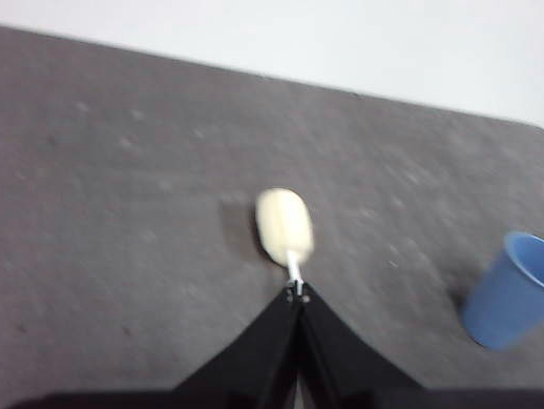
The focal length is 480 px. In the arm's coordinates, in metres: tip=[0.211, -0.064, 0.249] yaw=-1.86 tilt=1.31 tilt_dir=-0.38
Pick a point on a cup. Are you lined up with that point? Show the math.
Cup: at (523, 288)
Where the gripper would land if lowered straight down: below the image
Gap right in the image ≈ 0.265 m
Gap up in the image ≈ 0.214 m
Image right, in the arm's axes = (cos(yaw), sin(yaw)) = (cos(-1.86), sin(-1.86)) = (-0.285, -0.958)
Image up, in the arm's axes = (-sin(yaw), cos(yaw)) = (0.958, -0.285)
Move = gap right × image right + gap up × image up = 0.265 × (-0.285, -0.958) + 0.214 × (0.958, -0.285) = (0.129, -0.315) m
New position = tip + move = (0.211, -0.064) + (0.129, -0.315) = (0.340, -0.379) m
Distance to move = √(0.129² + (-0.315)²) = 0.340 m
Lined up (within 0.02 m)? 0.340 ≥ 0.02, so no
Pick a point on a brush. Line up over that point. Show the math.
Brush: at (285, 225)
Where the gripper would land if lowered straight down: below the image
Gap right in the image ≈ 0.047 m
Gap up in the image ≈ 0.254 m
Image right, in the arm's axes = (cos(yaw), sin(yaw)) = (cos(-1.86), sin(-1.86)) = (-0.285, -0.958)
Image up, in the arm's axes = (-sin(yaw), cos(yaw)) = (0.958, -0.285)
Move = gap right × image right + gap up × image up = 0.047 × (-0.285, -0.958) + 0.254 × (0.958, -0.285) = (0.230, -0.117) m
New position = tip + move = (0.211, -0.064) + (0.230, -0.117) = (0.441, -0.181) m
Distance to move = √(0.230² + (-0.117)²) = 0.258 m
Lined up to begin with (within 0.02 m)? 0.258 ≥ 0.02, so no
